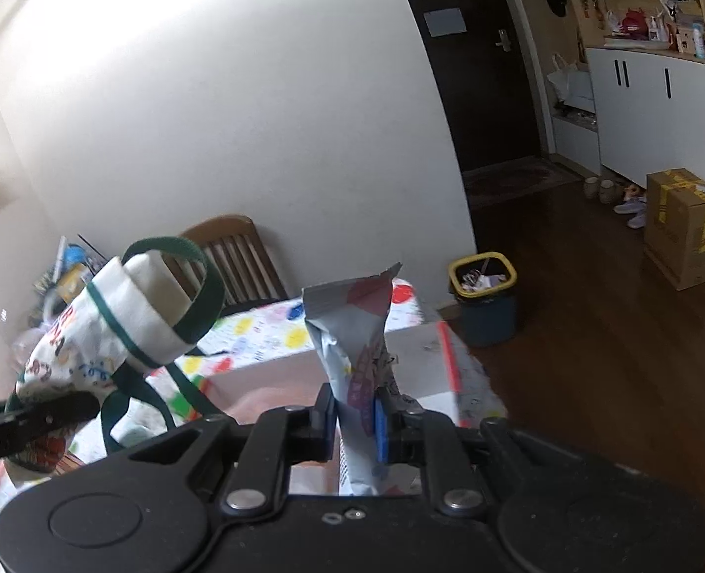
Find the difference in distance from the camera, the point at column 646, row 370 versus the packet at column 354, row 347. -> The range offset of the point at column 646, row 370 beyond the packet at column 354, row 347 is 816 millimeters.
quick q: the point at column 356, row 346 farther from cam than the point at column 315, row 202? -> Nope.
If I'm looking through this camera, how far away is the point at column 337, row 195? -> The distance from the camera to the point at column 337, row 195 is 1227 millimeters.
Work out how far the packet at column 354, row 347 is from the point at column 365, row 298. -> From the packet at column 354, row 347 to the point at column 365, row 298 it is 17 millimeters.
